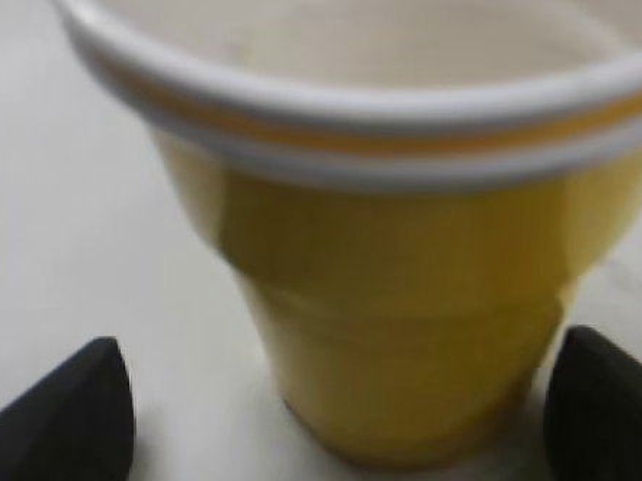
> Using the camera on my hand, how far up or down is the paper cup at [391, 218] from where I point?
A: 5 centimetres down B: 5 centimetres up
B
